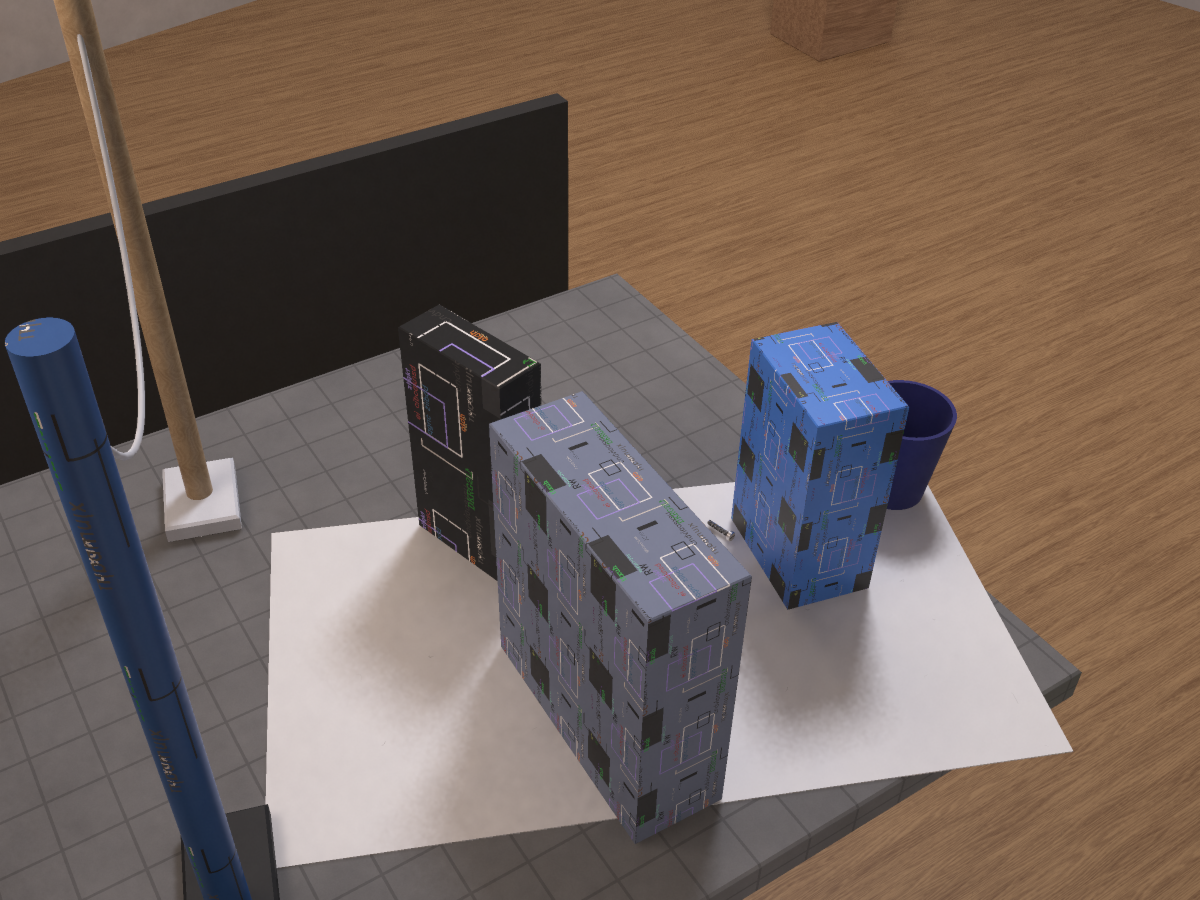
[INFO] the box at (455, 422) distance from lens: 0.841 meters
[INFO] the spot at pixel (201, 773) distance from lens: 0.612 meters
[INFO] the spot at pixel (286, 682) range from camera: 0.839 meters
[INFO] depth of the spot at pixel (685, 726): 0.702 meters
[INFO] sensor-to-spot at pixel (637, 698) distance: 0.670 meters
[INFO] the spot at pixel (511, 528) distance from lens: 0.762 meters
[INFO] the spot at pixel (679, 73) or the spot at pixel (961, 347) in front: the spot at pixel (961, 347)
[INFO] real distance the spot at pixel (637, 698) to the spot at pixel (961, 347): 2.013 meters
